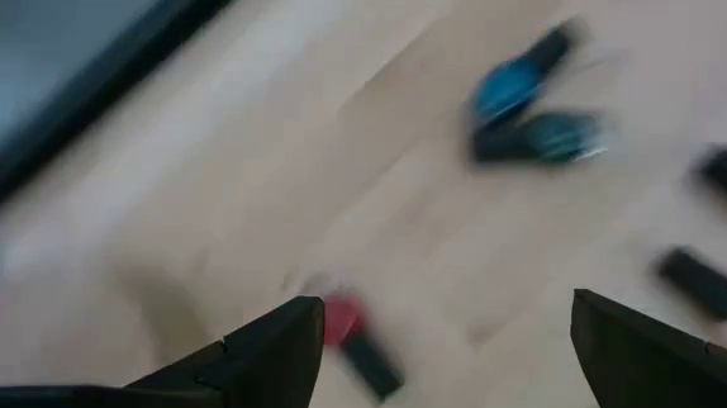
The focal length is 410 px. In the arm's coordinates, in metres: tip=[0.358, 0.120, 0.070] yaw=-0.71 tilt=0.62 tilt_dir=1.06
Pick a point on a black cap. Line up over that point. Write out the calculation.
Black cap: at (718, 295)
Going straight down, the gripper lands at: (457, 319)
Error right in the image ≈ 0.102 m
Error up in the image ≈ 0.007 m
Image right, in the arm's axes = (cos(yaw), sin(yaw)) = (cos(-0.71), sin(-0.71)) = (0.758, -0.652)
Image up, in the arm's axes = (-sin(yaw), cos(yaw)) = (0.652, 0.758)
Move = error right × image right + error up × image up = 0.102 × (0.758, -0.652) + 0.007 × (0.652, 0.758) = (0.082, -0.061) m
Target = tip + move = (0.358, 0.120) + (0.082, -0.061) = (0.440, 0.059) m
Distance to move = √(0.082² + (-0.061)²) = 0.102 m
Lined up before the move (within 0.02 m)? 0.102 ≥ 0.02, so no
